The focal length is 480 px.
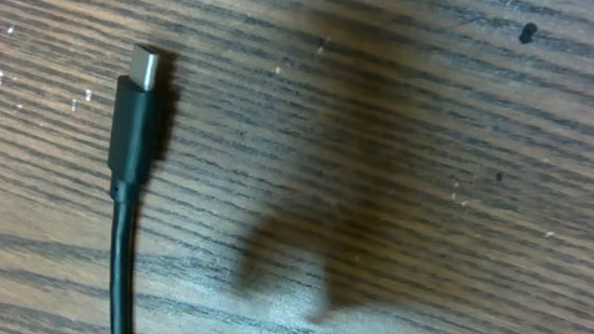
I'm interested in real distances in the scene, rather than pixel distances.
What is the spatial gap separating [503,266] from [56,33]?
0.350ft

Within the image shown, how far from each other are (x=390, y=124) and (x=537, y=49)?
28mm

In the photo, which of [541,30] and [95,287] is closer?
[541,30]

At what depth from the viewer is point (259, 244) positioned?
108 mm

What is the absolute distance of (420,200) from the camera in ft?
0.329

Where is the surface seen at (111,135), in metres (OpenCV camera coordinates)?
(-0.039, -0.007, 0.099)

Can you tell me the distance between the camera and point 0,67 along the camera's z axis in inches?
4.13

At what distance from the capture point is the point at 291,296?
0.110m

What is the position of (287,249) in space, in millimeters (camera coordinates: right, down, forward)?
(-2, 18, 107)

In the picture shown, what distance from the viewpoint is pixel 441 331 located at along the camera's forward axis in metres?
0.107

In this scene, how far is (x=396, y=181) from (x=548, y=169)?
0.092 feet

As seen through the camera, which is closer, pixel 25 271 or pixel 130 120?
pixel 130 120

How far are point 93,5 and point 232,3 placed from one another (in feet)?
0.098

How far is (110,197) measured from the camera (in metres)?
0.110

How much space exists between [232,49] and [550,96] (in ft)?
0.198

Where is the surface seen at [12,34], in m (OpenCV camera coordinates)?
(-0.063, -0.029, 0.103)

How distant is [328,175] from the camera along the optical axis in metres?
0.102

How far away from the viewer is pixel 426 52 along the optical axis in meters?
0.093

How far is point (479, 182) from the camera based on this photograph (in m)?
0.098
